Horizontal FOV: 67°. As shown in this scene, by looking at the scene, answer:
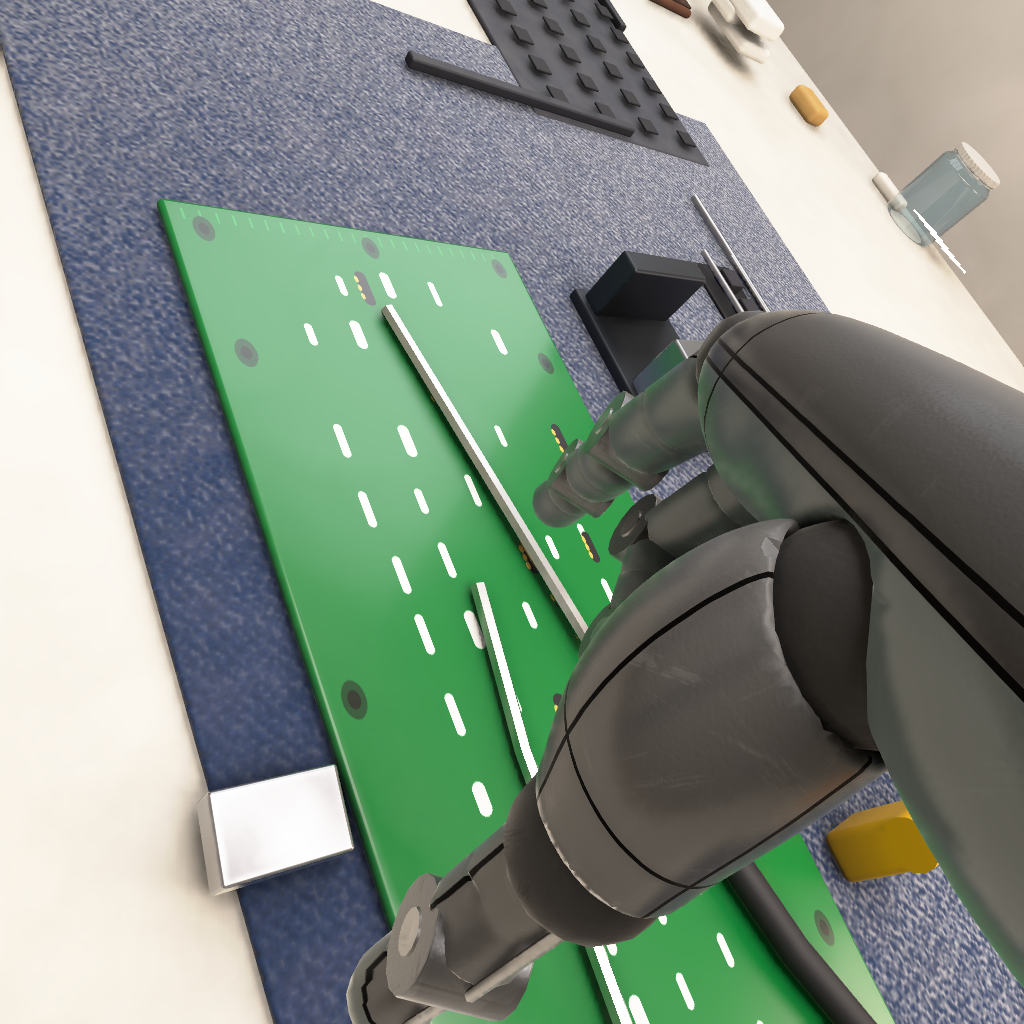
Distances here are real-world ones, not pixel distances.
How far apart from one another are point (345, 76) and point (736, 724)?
2.529ft

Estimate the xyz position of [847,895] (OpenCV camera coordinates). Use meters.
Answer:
(0.231, 0.264, 0.533)

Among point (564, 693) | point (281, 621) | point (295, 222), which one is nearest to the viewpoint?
point (564, 693)

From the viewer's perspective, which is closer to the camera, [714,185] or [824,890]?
[824,890]

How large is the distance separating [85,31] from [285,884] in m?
0.585

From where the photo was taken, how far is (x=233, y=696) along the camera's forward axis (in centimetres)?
37.7

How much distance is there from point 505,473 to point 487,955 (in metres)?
0.433

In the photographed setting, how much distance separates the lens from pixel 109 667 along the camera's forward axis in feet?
1.179

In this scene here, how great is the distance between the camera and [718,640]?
0.087 meters

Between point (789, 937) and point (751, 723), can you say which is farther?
point (789, 937)

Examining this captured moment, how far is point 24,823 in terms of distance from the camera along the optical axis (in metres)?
0.313

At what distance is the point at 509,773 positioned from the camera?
1.407ft

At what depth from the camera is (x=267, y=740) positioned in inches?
14.78

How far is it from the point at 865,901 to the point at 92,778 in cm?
49.9

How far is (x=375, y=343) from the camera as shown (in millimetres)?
542

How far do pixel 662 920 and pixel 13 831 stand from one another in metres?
0.326

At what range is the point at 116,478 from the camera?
407mm

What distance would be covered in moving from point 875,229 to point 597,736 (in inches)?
62.28

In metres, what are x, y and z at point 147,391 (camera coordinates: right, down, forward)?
(-0.204, -0.068, 0.435)

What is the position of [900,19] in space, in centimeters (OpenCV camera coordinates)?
(97.8, -124.0, 195.5)

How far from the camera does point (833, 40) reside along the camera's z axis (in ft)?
6.838

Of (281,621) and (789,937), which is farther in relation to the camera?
(789,937)

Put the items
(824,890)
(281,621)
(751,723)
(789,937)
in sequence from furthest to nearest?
(824,890)
(789,937)
(281,621)
(751,723)
